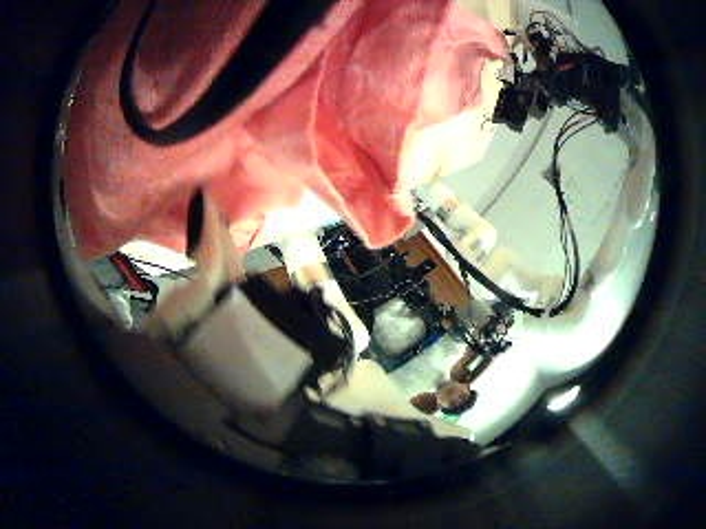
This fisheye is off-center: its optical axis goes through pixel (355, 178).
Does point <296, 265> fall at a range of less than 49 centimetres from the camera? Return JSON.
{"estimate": true}
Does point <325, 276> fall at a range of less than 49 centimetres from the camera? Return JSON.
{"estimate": true}
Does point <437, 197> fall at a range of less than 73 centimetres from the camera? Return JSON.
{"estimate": true}
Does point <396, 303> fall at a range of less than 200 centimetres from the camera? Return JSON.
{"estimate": true}
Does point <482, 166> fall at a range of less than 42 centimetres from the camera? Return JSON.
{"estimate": false}
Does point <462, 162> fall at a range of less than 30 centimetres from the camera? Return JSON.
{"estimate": false}
